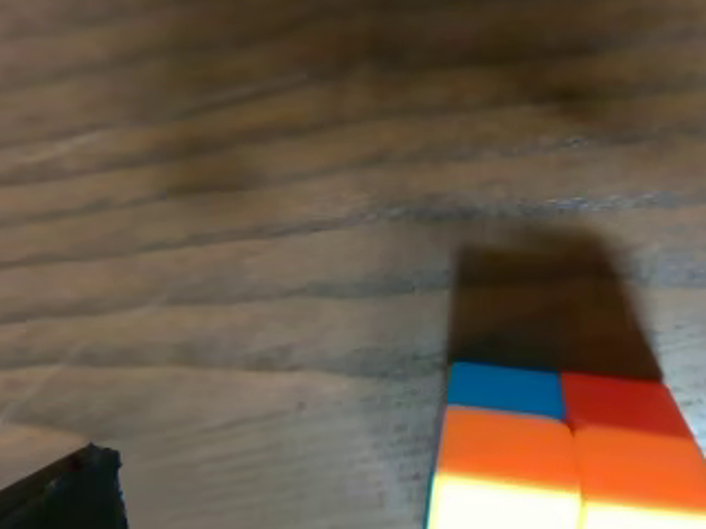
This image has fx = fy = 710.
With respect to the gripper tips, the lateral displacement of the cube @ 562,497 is 1.8cm to the right.
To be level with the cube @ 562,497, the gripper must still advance 1.3cm.
